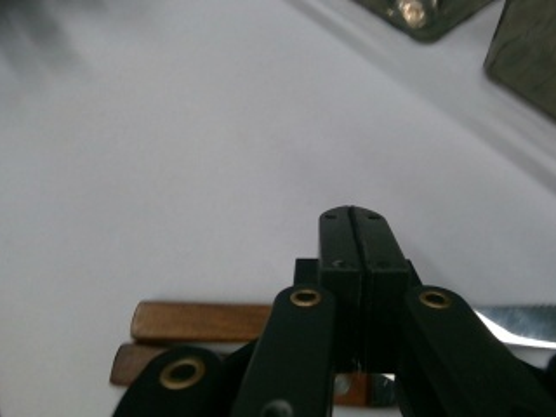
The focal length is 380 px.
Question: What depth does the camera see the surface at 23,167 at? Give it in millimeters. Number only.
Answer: 227

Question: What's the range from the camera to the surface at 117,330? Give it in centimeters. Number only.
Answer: 16

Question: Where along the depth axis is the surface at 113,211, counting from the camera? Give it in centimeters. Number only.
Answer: 20

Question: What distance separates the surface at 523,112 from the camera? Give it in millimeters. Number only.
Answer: 176

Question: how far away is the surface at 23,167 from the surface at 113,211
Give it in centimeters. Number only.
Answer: 7

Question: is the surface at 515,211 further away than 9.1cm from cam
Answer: yes

